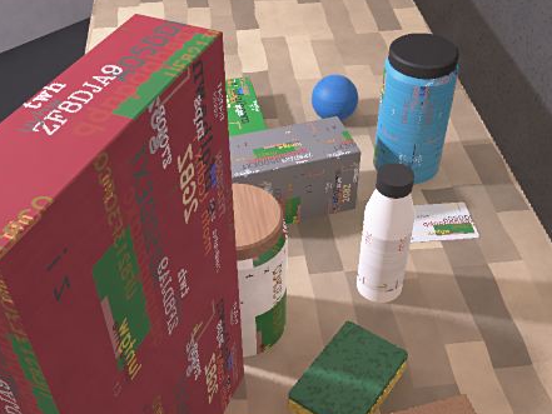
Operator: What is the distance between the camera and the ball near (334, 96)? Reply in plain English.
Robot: Around 0.807 metres.
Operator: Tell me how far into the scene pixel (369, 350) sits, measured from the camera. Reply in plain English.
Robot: That's 0.564 metres.
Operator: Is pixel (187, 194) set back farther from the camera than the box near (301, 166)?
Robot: no
